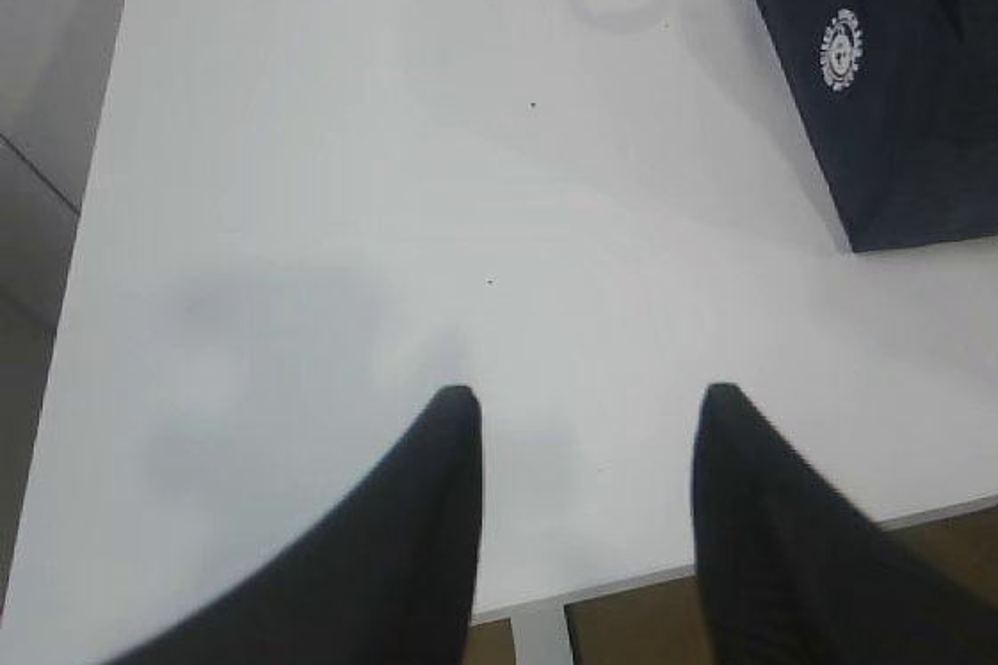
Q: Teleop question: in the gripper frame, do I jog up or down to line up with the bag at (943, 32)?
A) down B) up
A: B)
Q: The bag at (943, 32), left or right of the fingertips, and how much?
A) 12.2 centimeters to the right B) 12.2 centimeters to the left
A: A)
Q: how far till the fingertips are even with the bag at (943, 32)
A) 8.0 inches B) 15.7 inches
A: A)
